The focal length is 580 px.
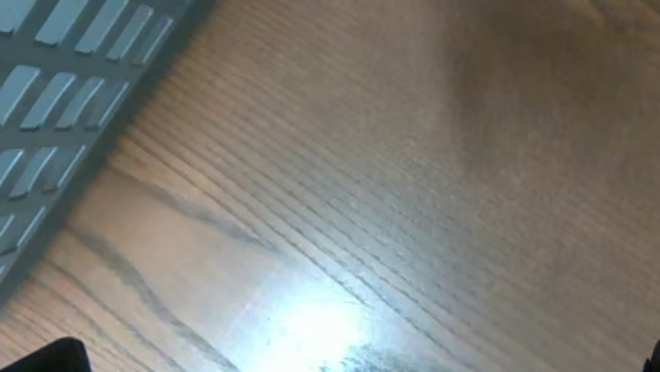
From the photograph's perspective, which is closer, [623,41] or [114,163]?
[623,41]

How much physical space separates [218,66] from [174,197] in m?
0.076

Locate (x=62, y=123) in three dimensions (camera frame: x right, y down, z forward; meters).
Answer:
(-0.115, -0.027, 0.252)

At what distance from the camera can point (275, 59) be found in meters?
0.310

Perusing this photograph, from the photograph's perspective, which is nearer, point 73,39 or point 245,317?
point 73,39

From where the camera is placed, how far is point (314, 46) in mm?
305

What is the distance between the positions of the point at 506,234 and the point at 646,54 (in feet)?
0.367

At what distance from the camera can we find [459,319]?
29.2 centimetres

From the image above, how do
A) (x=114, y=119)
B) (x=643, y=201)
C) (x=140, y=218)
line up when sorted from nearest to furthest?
(x=643, y=201) < (x=114, y=119) < (x=140, y=218)

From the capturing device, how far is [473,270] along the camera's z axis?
29.0 centimetres

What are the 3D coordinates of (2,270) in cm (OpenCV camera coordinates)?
(-16.8, 4.3, 30.5)

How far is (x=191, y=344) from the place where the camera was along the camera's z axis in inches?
12.70

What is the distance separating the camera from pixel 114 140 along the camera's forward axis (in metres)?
0.328

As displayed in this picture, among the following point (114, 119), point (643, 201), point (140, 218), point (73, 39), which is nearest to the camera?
point (73, 39)

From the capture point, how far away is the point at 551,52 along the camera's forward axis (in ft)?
0.918

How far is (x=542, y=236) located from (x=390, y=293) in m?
0.082

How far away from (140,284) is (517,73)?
23.3 centimetres

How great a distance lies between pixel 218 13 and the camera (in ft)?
1.036

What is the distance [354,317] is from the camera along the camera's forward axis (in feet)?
0.994

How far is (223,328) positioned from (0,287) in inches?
4.82

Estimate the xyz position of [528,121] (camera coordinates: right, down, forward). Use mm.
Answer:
(100, -32, 283)

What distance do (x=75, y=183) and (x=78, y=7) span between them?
13.7 centimetres

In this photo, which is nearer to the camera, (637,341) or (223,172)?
(637,341)
